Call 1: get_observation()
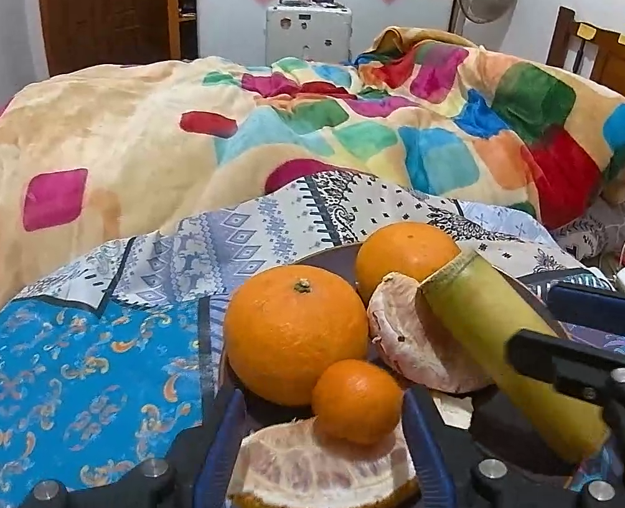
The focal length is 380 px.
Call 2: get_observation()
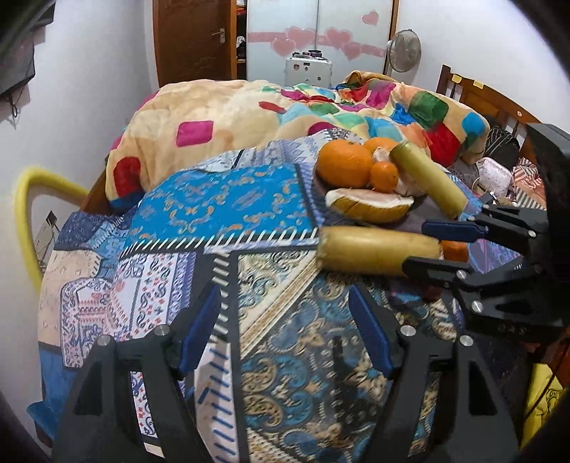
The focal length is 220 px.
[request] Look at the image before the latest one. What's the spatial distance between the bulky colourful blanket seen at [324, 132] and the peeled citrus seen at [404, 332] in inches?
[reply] 16.4 inches
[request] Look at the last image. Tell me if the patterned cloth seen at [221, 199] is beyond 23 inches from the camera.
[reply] no
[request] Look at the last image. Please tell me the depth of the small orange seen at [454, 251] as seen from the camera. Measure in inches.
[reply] 6.4 inches
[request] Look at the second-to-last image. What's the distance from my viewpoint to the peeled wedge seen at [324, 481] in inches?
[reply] 4.5 inches
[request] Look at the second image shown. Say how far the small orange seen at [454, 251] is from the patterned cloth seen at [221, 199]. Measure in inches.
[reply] 10.1 inches
